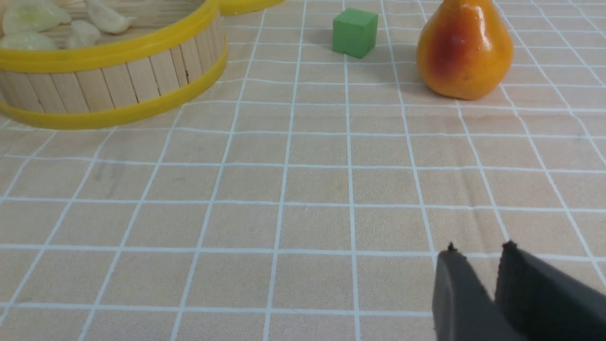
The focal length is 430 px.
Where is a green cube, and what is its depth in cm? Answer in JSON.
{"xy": [355, 32], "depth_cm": 42.8}
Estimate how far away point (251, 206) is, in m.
0.299
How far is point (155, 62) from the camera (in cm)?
35.0
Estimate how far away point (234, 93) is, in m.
0.403
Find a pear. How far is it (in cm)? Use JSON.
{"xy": [464, 47], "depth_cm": 34.8}
